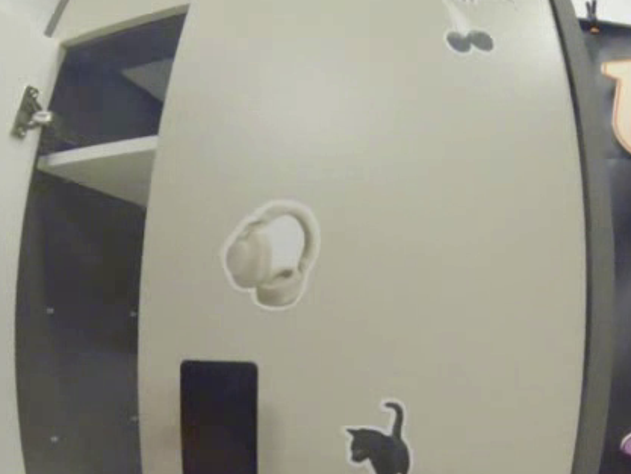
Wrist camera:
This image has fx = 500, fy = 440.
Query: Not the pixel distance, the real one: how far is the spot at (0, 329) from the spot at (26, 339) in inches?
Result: 2.0 inches.
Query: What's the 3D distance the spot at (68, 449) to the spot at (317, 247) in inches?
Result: 17.0 inches.
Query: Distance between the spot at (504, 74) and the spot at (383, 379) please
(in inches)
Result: 9.9 inches.
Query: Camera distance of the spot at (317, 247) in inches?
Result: 11.4 inches.
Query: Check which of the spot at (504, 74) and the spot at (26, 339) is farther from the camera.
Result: The spot at (26, 339).
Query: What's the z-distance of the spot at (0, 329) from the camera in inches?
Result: 16.0 inches.
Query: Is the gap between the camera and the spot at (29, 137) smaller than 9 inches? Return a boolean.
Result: False
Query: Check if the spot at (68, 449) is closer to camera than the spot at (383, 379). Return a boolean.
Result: False
